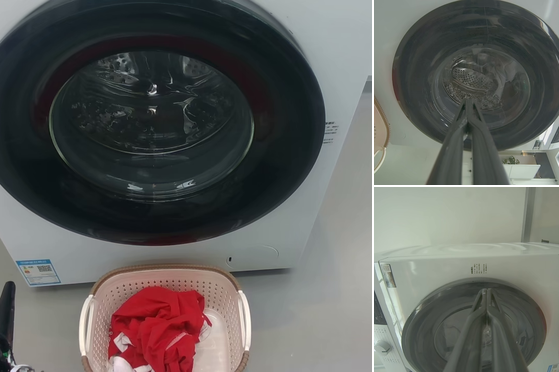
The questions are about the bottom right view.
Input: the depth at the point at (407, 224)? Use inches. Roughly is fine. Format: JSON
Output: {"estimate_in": 35}
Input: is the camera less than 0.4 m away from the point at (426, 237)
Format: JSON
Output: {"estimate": false}
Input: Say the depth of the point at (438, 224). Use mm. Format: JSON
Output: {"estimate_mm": 894}
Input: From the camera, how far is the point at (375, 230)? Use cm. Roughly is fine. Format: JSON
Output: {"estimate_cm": 92}
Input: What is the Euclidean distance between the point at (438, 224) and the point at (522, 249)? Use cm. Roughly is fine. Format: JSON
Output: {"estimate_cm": 63}
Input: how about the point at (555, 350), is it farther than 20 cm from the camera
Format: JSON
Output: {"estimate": true}
